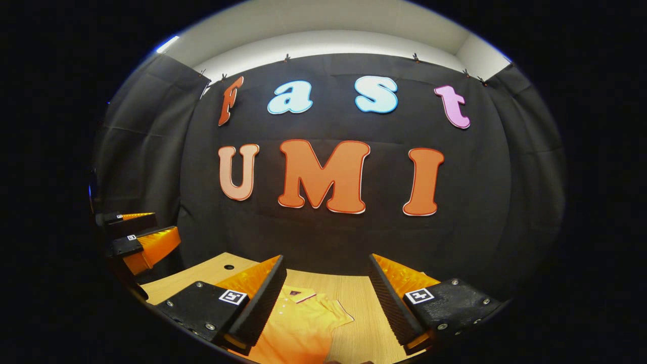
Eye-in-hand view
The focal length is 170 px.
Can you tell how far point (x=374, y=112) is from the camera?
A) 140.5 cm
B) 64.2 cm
B
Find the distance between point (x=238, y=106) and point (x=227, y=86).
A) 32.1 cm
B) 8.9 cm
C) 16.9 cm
A
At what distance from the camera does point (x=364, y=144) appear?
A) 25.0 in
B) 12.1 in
A
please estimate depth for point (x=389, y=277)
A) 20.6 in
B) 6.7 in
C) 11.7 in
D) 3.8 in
D
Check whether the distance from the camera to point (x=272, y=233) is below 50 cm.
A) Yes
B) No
B
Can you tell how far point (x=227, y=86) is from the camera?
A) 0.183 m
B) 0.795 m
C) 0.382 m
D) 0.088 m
B
